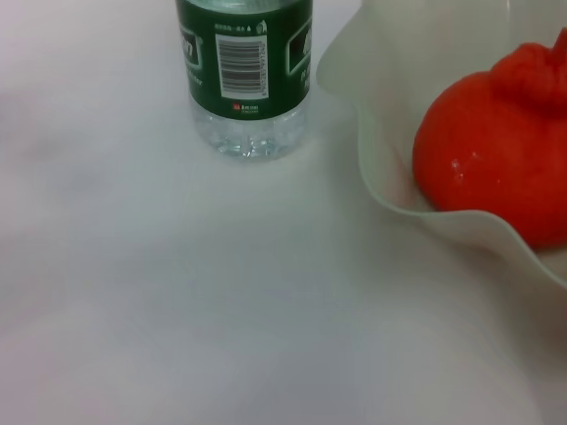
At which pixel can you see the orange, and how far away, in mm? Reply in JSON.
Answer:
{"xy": [510, 155], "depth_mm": 237}

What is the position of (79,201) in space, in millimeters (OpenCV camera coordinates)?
(-95, -5, 282)

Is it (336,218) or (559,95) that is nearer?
(559,95)

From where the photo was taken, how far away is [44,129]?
316mm

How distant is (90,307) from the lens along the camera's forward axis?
24.3cm

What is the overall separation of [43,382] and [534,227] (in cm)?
19.7

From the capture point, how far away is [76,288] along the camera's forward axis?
0.249m

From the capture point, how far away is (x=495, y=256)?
259 millimetres

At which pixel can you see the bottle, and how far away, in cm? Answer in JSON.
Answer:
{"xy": [244, 48], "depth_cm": 24.8}

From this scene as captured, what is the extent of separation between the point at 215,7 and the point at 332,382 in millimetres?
152

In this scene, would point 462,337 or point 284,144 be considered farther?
point 284,144

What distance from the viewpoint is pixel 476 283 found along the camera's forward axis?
0.819 feet

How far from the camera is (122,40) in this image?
37.0 cm

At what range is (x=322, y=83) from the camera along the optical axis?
0.839ft

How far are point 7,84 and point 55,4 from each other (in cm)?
8.7

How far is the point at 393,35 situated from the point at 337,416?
0.184 m

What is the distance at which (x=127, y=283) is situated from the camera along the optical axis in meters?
0.250

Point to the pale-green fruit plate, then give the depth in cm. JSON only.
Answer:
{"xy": [382, 185], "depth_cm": 22.8}

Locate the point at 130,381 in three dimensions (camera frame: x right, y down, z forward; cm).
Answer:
(-5.6, 6.2, 22.2)
